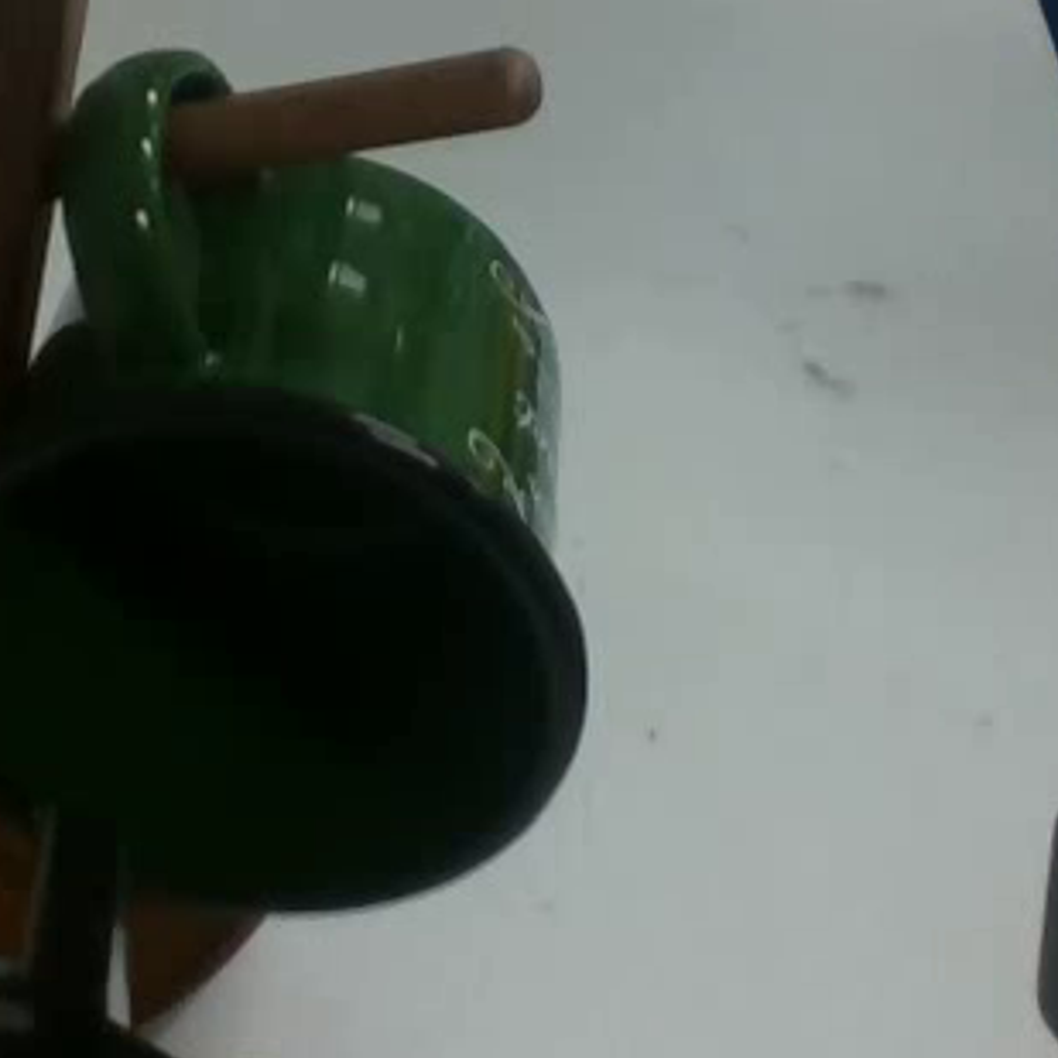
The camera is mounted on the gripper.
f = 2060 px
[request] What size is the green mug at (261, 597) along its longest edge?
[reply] Approximately 10.8 cm.
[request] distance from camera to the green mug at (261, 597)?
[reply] Approximately 32.5 cm.
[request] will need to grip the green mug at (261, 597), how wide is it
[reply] Approximately 7.4 cm.
